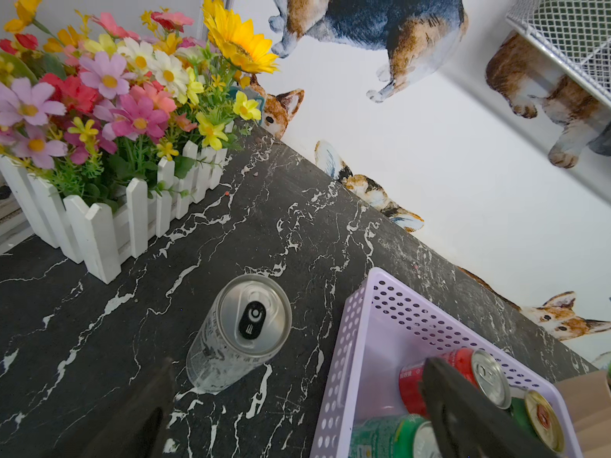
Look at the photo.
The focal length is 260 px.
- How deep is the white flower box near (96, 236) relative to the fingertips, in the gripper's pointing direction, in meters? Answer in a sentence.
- The approach depth from the fingertips to the white flower box near (96, 236) is about 0.124 m.
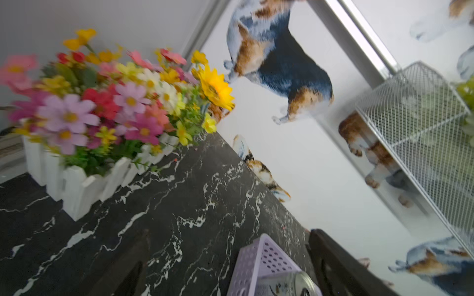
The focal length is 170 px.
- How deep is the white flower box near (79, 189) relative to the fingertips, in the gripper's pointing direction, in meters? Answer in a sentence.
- The approach depth from the fingertips to the white flower box near (79, 189) is about 0.075 m.
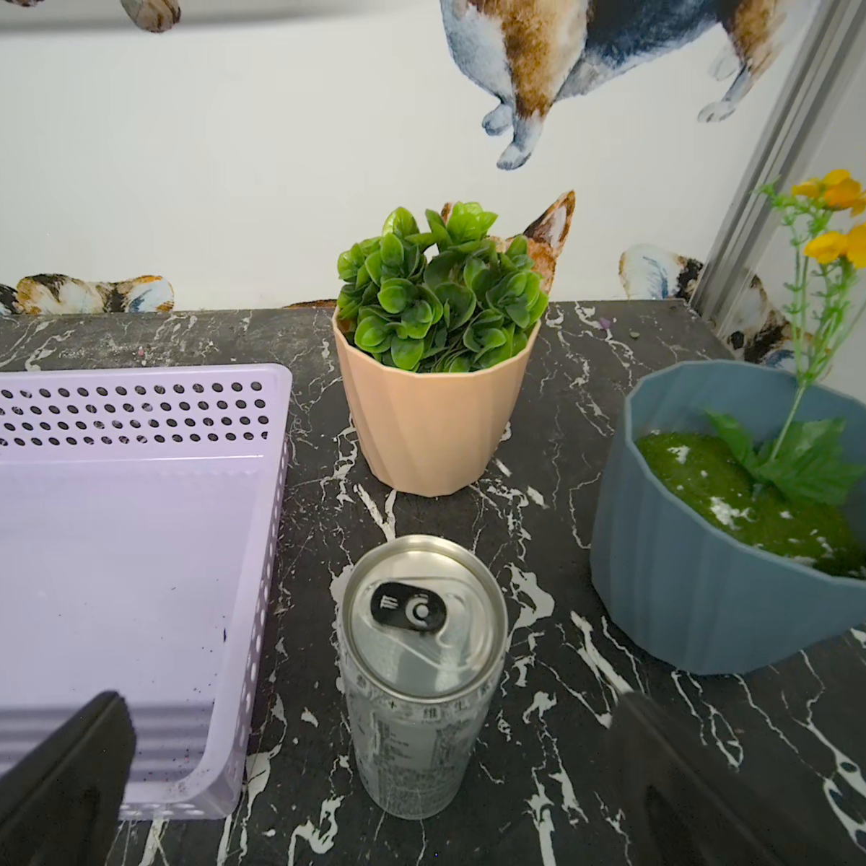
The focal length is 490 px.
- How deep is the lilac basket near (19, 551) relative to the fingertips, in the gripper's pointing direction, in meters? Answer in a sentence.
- The approach depth from the fingertips to the lilac basket near (19, 551) is about 0.220 m.
